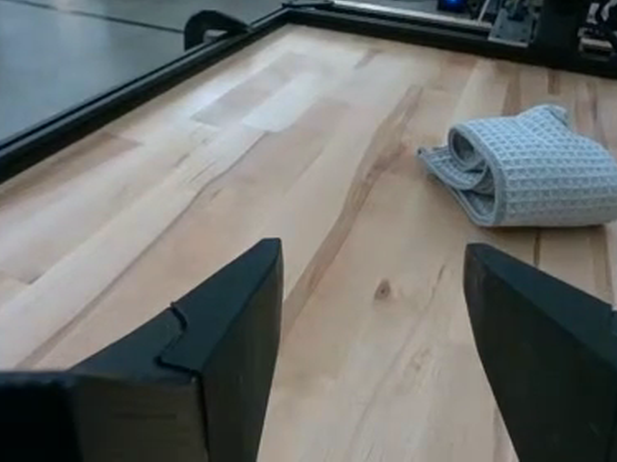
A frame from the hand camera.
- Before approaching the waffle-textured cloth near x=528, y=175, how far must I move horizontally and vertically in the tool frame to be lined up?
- right by 116 millimeters, then down by 62 millimeters
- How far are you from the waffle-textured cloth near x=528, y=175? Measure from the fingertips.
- roughly 255 millimeters
